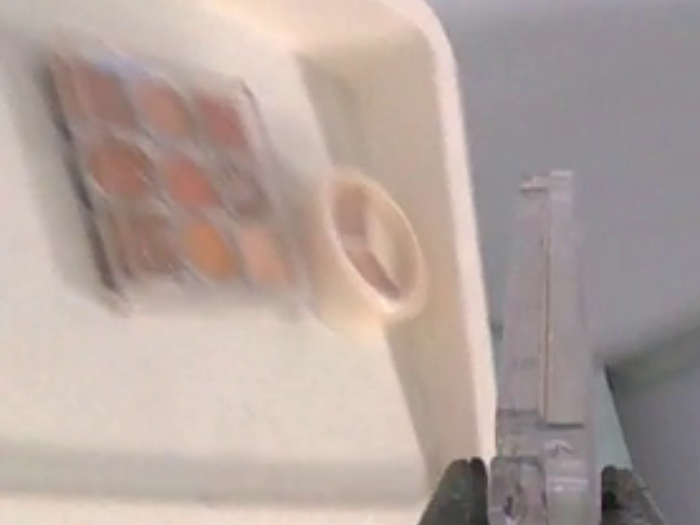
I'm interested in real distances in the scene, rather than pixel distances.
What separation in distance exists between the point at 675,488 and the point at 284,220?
2.696ft

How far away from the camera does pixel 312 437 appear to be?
30.6 cm

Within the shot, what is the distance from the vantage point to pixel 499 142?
2.201 feet

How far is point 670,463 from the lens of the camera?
1.047 m

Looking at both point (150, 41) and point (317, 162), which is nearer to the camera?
point (150, 41)

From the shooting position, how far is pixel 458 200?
37.7cm

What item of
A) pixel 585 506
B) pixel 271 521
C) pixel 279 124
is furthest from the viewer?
pixel 279 124

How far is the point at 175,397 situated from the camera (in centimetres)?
27.6

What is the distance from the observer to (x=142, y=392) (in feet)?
0.880

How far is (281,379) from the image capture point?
0.308 metres

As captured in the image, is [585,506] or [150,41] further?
[150,41]

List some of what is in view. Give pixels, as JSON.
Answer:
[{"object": "thin pink-brown rectangular palette", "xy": [539, 319]}]

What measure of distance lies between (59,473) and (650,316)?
813mm

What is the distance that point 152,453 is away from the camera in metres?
0.262

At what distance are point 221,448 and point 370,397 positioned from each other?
6.7 cm

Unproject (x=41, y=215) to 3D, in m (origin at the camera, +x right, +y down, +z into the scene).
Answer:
(-0.069, -0.010, 0.271)

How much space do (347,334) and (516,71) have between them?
1.033 feet

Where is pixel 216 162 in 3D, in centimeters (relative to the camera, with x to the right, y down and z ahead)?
(-3.5, -2.7, 31.7)
